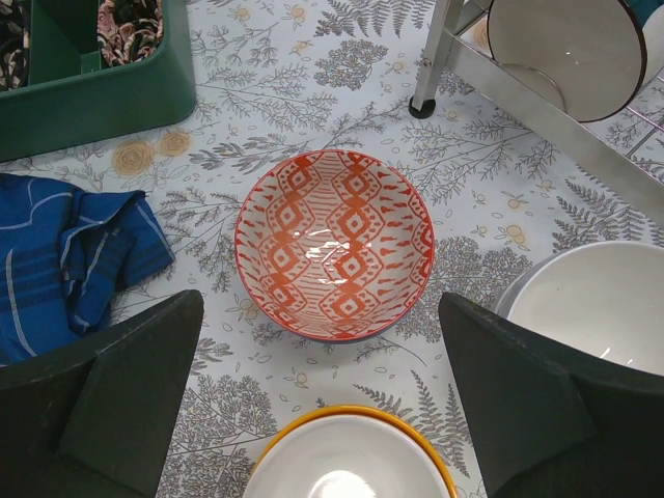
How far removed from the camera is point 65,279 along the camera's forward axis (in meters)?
0.279

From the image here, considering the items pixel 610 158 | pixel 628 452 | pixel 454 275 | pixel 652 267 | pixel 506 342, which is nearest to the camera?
pixel 628 452

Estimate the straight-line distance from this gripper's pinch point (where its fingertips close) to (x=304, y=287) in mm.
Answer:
125

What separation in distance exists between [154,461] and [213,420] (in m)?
0.201

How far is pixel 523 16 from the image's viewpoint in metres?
0.279

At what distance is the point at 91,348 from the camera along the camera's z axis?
0.296 ft

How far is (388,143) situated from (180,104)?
187 mm

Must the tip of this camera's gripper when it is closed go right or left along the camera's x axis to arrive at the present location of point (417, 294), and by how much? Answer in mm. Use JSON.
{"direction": "right", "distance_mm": 55}

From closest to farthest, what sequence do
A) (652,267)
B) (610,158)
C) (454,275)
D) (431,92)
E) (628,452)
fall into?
(628,452), (652,267), (610,158), (454,275), (431,92)

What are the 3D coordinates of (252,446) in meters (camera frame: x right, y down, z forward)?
(-0.051, 0.139, 0.290)

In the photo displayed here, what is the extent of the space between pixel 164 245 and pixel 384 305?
7.25 inches

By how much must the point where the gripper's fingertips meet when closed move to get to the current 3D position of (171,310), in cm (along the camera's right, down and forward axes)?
(-4.4, -0.1, -2.7)

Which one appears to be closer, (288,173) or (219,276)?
(288,173)

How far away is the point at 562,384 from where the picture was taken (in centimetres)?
7.4

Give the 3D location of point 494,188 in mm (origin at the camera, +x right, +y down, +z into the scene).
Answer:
(141, -53, 336)

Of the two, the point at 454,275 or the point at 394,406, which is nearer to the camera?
the point at 394,406

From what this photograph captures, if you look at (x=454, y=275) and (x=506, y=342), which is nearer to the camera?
(x=506, y=342)

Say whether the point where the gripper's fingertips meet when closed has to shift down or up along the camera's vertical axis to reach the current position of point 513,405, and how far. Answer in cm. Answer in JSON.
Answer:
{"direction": "down", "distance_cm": 1.7}

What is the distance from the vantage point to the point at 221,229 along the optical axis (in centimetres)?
34.3

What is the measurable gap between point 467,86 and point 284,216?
22.1cm

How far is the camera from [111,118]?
0.349m

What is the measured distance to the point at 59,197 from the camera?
294 millimetres

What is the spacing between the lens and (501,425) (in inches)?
3.90

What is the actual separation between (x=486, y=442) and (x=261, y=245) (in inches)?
7.31

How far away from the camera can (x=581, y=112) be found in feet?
0.946

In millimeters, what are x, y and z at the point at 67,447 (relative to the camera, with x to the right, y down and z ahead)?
(-47, 35, 73)

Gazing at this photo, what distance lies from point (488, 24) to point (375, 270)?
0.644ft
